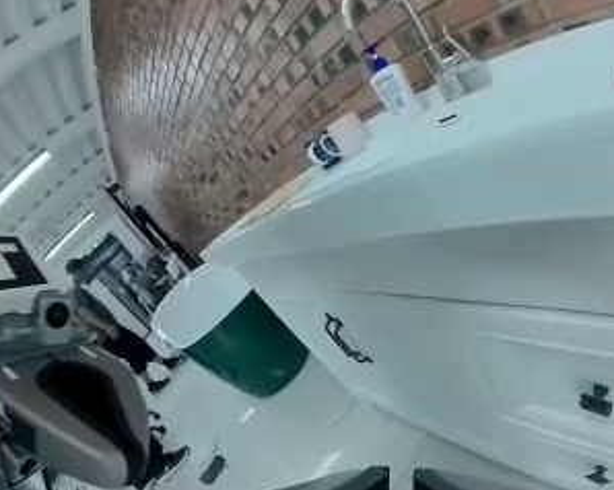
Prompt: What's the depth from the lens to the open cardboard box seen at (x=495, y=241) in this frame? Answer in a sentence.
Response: I don't see an open cardboard box.

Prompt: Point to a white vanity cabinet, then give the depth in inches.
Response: (x=431, y=342), 14.1 inches

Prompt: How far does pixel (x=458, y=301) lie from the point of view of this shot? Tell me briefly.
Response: About 10.7 inches from the camera.

